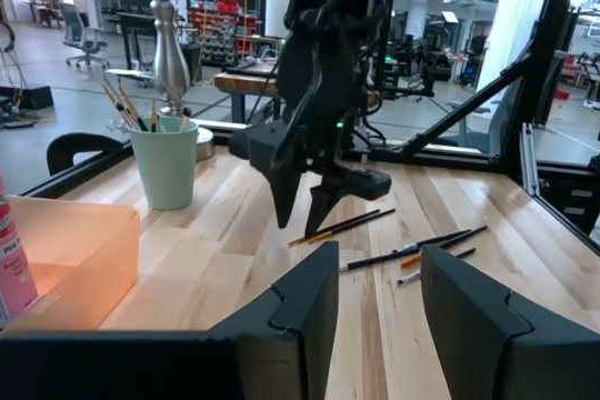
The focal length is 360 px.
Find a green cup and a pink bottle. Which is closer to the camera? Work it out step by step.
Green cup: at (165, 149), depth ≈ 43.4 cm
Pink bottle: at (13, 285), depth ≈ 26.0 cm
Compare the depths: 26.0 < 43.4
Closer to the camera: pink bottle
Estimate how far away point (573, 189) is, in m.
0.805
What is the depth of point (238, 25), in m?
3.701
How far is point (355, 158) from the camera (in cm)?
76.6
